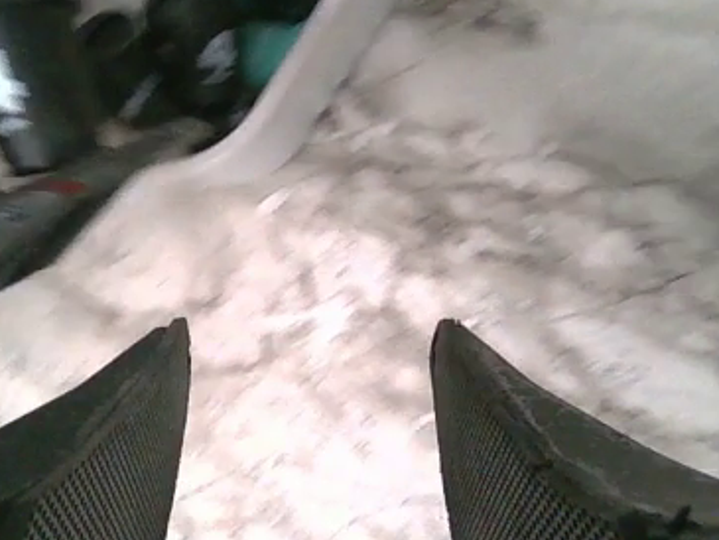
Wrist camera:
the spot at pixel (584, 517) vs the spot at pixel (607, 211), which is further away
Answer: Between the spot at pixel (607, 211) and the spot at pixel (584, 517), the one that lies farther from the camera is the spot at pixel (607, 211).
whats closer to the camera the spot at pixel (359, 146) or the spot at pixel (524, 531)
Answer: In this photo, of the spot at pixel (359, 146) and the spot at pixel (524, 531), the one closer to the camera is the spot at pixel (524, 531).
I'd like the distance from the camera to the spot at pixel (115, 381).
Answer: Seen from the camera, the spot at pixel (115, 381) lies at a depth of 4.3 inches.
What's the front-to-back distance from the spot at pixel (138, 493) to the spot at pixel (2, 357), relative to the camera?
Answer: The spot at pixel (2, 357) sits deeper in the scene than the spot at pixel (138, 493), by 10.6 inches.
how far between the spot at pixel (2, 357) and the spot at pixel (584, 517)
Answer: The actual distance between the spot at pixel (2, 357) and the spot at pixel (584, 517) is close to 14.4 inches.
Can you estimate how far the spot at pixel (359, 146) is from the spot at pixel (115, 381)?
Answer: The distance of the spot at pixel (115, 381) from the spot at pixel (359, 146) is about 9.4 inches.
